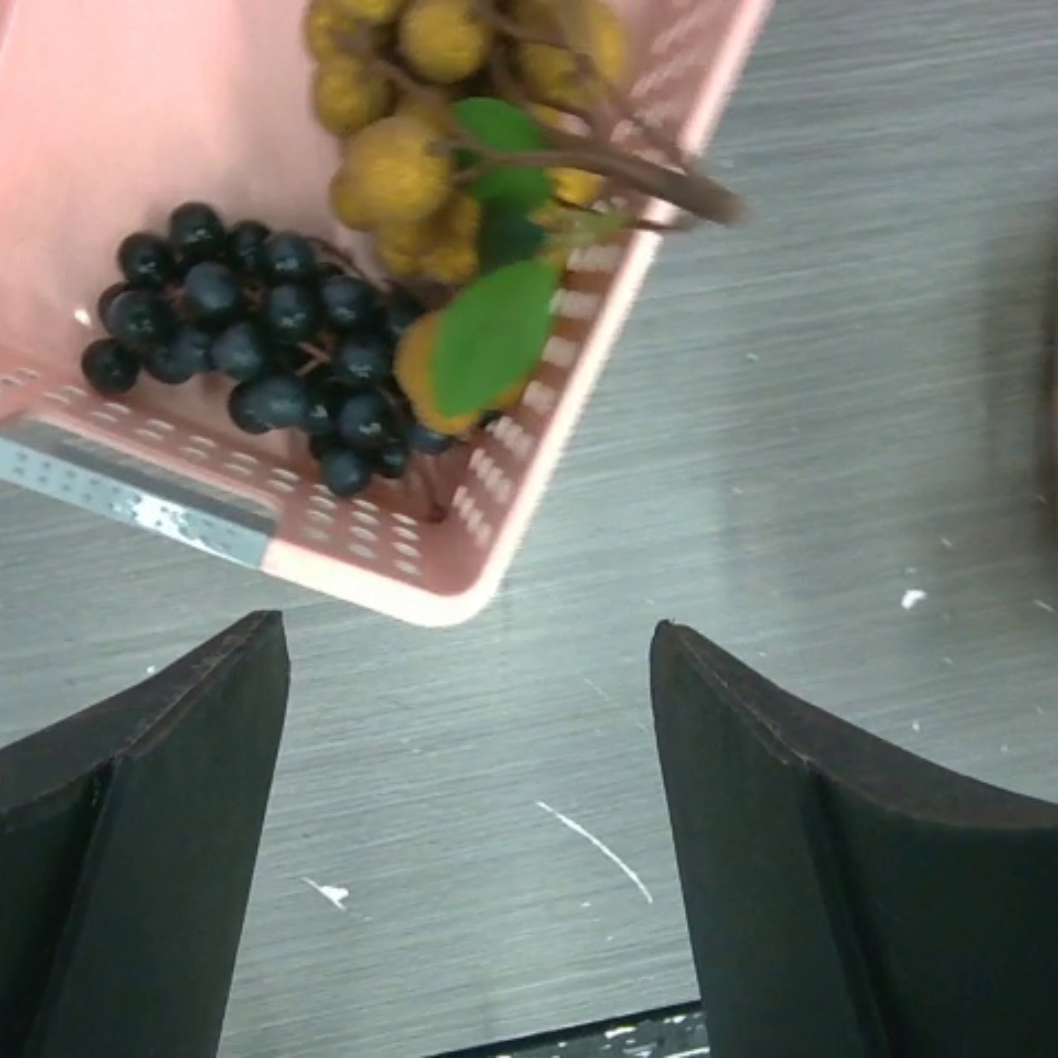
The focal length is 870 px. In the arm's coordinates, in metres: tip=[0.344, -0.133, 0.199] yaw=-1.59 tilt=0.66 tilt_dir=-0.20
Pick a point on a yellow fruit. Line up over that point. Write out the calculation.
Yellow fruit: pixel (446, 42)
Spot straight below the gripper: (407, 474)
Error right in the picture ≈ 0.008 m
Error up in the picture ≈ 0.122 m
Picture right, in the arm's axes = (cos(yaw), sin(yaw)) = (cos(-1.59), sin(-1.59)) = (-0.019, -1.000)
Picture up, in the arm's axes = (-sin(yaw), cos(yaw)) = (1.000, -0.019)
Move = error right · picture right + error up · picture up = 0.008 · (-0.019, -1.000) + 0.122 · (1.000, -0.019) = (0.122, -0.010) m
Target = tip + move = (0.344, -0.133) + (0.122, -0.010) = (0.466, -0.143) m
Length of the move = √(0.122² + (-0.010)²) = 0.122 m
Lined up to begin with (within 0.02 m)? 0.122 ≥ 0.02, so no
